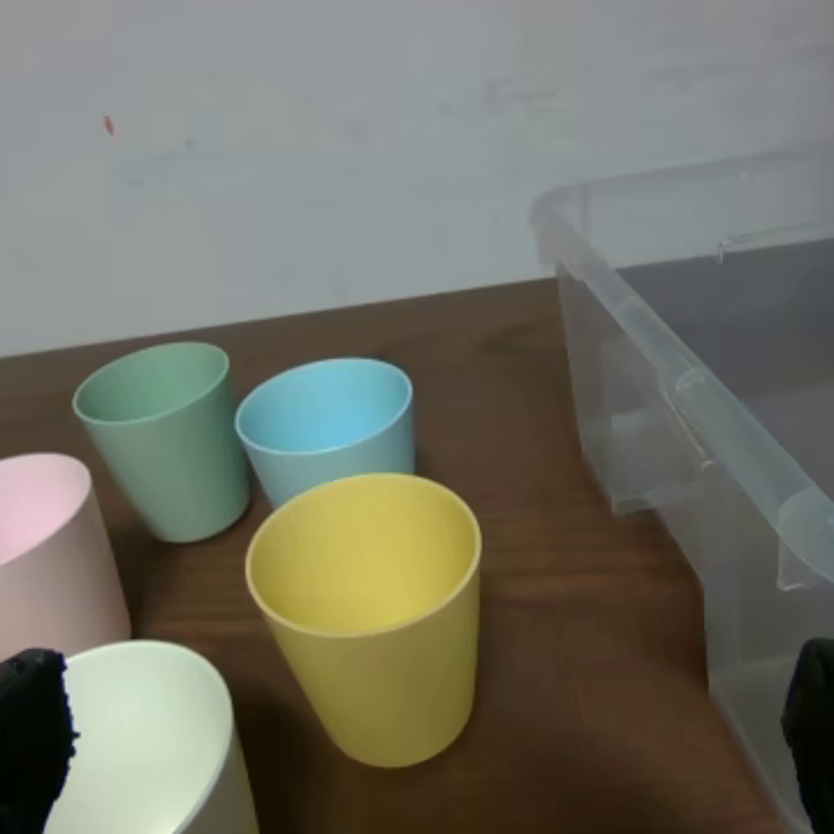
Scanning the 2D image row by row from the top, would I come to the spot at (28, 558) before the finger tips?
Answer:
Yes.
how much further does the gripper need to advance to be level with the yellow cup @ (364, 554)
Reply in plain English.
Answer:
Moving straight along its axis, the tool tip reaches the level of the yellow cup @ (364, 554) after 0.162 m.
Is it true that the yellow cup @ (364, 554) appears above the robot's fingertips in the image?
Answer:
Yes.
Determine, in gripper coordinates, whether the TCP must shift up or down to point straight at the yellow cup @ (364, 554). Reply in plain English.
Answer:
For pointing at the yellow cup @ (364, 554), the required vertical shift in the gripper frame is down.
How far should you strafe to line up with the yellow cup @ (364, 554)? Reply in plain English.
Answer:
The sideways correction needed to align the end effector with the yellow cup @ (364, 554) is 0.018 m to the left.
